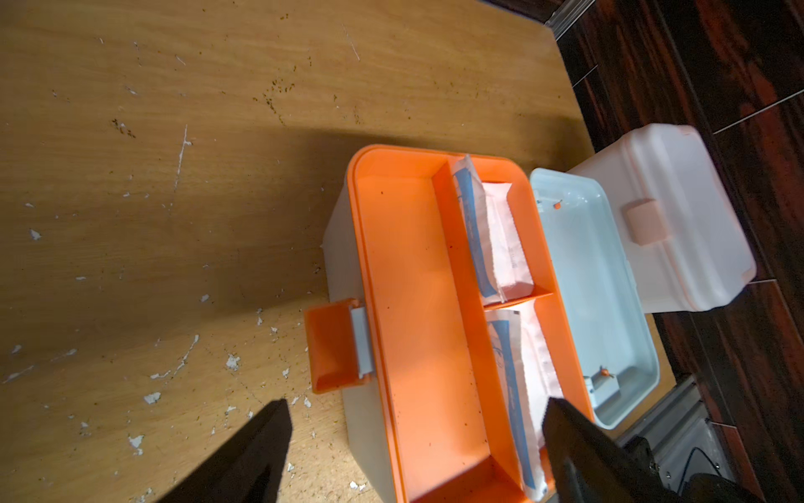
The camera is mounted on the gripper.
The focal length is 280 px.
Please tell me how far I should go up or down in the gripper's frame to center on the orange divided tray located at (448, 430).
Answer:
Down: 3.5 inches.
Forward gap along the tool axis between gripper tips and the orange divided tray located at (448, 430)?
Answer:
Approximately 2.0 inches.
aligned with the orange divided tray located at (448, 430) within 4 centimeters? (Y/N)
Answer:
N
